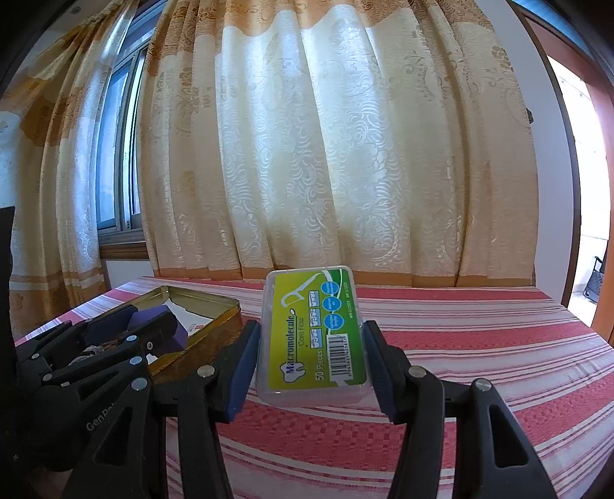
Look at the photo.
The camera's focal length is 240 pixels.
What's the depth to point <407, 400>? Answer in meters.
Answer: 0.064 meters
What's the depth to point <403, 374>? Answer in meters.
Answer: 0.074 meters
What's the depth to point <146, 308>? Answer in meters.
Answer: 0.352 meters
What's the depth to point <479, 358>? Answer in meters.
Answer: 0.232 meters
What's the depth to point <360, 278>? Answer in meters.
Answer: 0.519 meters
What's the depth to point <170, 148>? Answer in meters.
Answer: 0.488 meters
